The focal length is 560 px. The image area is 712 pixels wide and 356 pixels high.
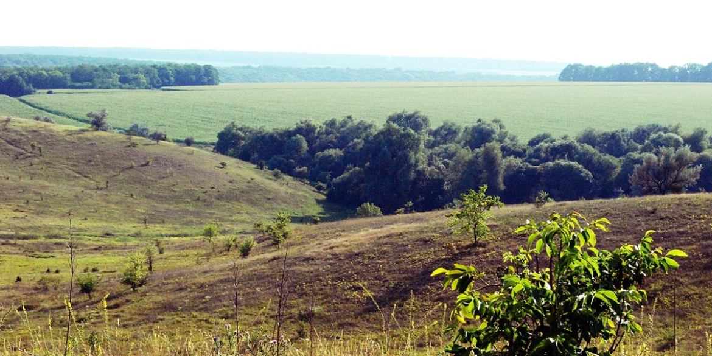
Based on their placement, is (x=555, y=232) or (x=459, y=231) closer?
(x=555, y=232)

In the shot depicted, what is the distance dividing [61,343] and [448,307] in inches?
639

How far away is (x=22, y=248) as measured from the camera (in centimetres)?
5384

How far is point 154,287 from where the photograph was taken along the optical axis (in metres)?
36.3

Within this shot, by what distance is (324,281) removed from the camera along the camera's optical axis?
1286 inches

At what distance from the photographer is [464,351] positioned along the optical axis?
16.4 ft

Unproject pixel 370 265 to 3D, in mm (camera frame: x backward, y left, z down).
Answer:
(-34594, -891, 5459)

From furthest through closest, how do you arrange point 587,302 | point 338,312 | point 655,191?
1. point 655,191
2. point 338,312
3. point 587,302

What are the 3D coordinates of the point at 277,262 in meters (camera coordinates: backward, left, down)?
(-37.09, 5.22, 5.65)

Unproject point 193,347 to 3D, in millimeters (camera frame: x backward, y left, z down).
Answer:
(-8828, 2578, 2699)

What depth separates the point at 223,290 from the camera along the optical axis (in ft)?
109

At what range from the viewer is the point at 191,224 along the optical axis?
72.6 meters

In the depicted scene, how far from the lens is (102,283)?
39.0 m

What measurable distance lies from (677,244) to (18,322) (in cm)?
3571

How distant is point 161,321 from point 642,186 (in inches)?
1952

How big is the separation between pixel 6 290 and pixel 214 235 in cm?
1991

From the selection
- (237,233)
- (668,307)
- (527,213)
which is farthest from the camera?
(237,233)

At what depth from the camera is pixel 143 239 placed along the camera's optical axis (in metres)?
63.0

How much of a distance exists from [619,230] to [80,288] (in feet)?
114

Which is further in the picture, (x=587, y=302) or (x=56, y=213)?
(x=56, y=213)

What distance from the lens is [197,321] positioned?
2839cm

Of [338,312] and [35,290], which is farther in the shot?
[35,290]

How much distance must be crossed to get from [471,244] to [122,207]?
182ft
